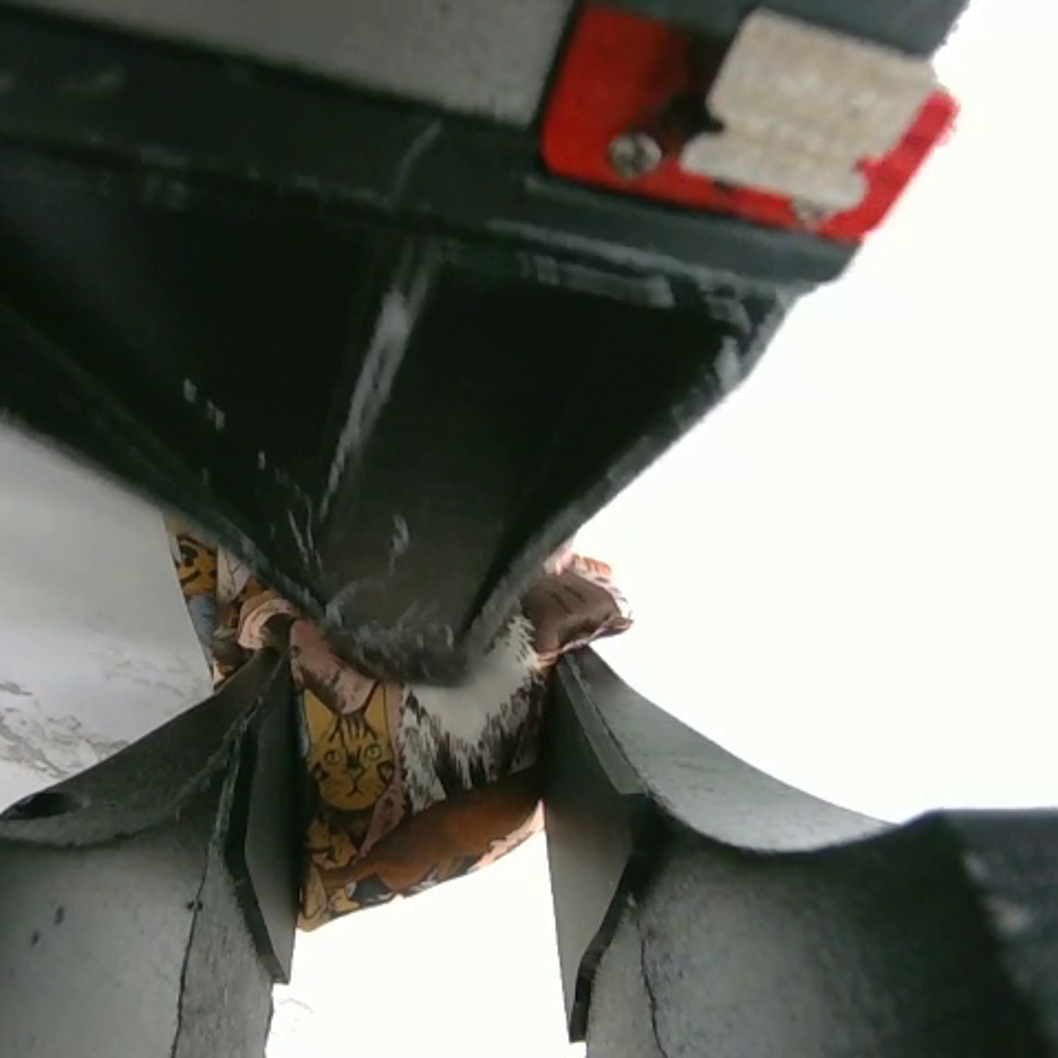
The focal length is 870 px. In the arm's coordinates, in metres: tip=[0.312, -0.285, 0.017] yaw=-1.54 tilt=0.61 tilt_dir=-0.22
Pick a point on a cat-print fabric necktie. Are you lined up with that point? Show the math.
Cat-print fabric necktie: at (426, 776)
Where the gripper would land if lowered straight down: (426, 641)
Offset right in the image ≈ -0.005 m
Offset up in the image ≈ -0.006 m
Image right, in the arm's axes = (cos(yaw), sin(yaw)) = (cos(-1.54), sin(-1.54)) = (0.031, -1.000)
Image up, in the arm's axes = (-sin(yaw), cos(yaw)) = (1.000, 0.031)
Move = offset right × image right + offset up × image up = -0.005 × (0.031, -1.000) + (-0.006) × (1.000, 0.031) = (-0.006, 0.005) m
Target = tip + move = (0.312, -0.285) + (-0.006, 0.005) = (0.306, -0.280) m
Distance to move = √((-0.006)² + 0.005²) = 0.008 m
Lined up (within 0.02 m)? 0.008 < 0.02, so yes
